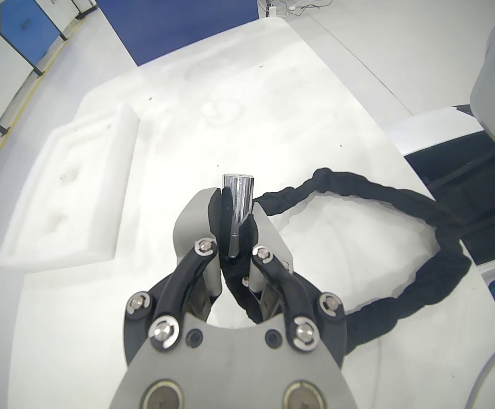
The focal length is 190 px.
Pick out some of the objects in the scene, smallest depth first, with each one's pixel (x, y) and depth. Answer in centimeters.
white foam block: [67, 212]; 27.4 cm
blue panel: [149, 30]; 49.1 cm
white power strip: [272, 9]; 163.0 cm

